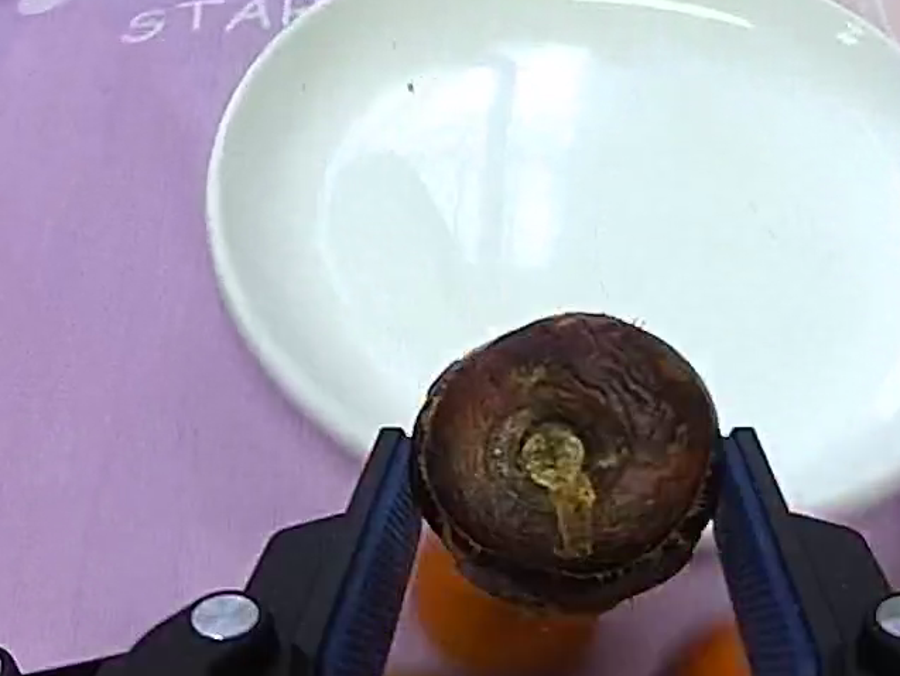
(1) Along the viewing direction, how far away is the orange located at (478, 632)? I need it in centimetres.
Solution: 17.1
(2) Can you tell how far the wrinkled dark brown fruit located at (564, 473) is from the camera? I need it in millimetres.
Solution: 107
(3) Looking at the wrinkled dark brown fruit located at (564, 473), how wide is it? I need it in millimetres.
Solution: 40
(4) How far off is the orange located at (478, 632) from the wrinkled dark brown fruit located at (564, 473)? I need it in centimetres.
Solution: 8.5
